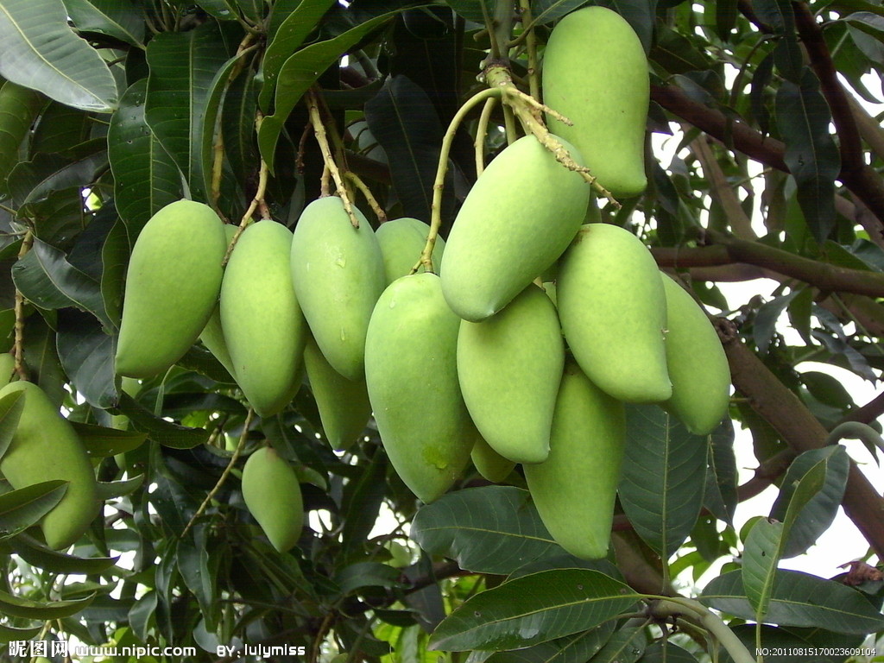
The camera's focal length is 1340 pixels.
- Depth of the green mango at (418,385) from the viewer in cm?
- It's roughly 70.4 centimeters from the lens.
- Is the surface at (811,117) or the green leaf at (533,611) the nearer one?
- That's the green leaf at (533,611).
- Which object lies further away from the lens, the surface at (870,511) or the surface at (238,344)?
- That's the surface at (870,511).
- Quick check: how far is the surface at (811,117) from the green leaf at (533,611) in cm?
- roughly 54.4 centimeters
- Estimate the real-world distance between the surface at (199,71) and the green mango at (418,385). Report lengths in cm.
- Around 30.6 centimeters, point to point.
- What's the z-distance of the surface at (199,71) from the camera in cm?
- The depth is 88.4 centimeters.
